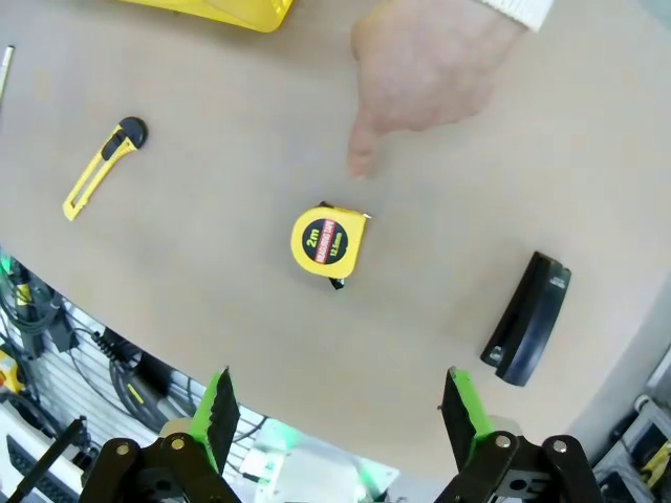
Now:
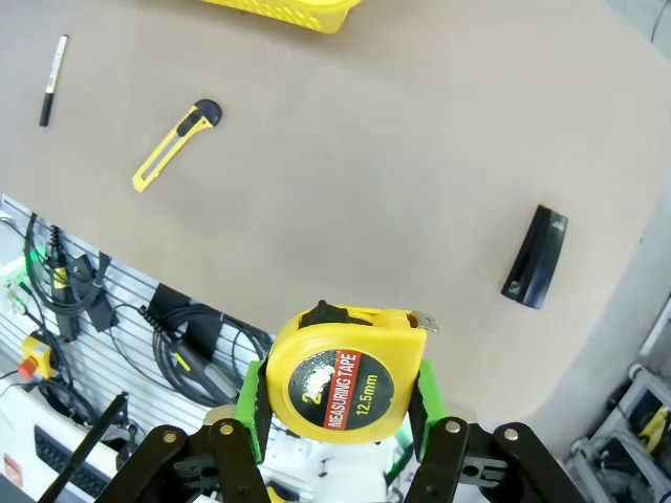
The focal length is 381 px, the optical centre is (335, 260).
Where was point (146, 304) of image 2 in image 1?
[101, 330]
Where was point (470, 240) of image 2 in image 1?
[442, 294]
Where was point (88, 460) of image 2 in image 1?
[57, 475]
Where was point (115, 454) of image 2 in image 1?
[81, 472]
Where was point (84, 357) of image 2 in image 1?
[49, 375]
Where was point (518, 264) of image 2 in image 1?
[503, 326]
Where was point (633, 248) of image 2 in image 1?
[651, 303]
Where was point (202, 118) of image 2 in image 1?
[126, 140]
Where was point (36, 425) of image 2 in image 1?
[8, 435]
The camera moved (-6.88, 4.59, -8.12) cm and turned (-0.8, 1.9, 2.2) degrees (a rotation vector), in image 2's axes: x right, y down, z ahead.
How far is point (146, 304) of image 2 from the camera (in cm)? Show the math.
Same point in image 1: (101, 330)
Lens distortion: too large to triangulate
Depth ≈ 63.2 cm
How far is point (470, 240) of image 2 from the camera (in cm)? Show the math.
Same point in image 1: (442, 294)
Lens distortion: small
Corrected for the turn = (442, 294) rotated by (0.8, -1.9, -2.2) degrees = (429, 285)
Disparity in y = 285 - 240 = 45 px
Pixels from centre = 285 - 260 = 25 px
Depth = (focal length · move down - pixels from centre · move ahead) / disparity = (381 · 4.59 - 25 · (-8.12)) / 45 = (1748.79 - (-203)) / 45 = 1951.79 / 45 = 43.4 cm
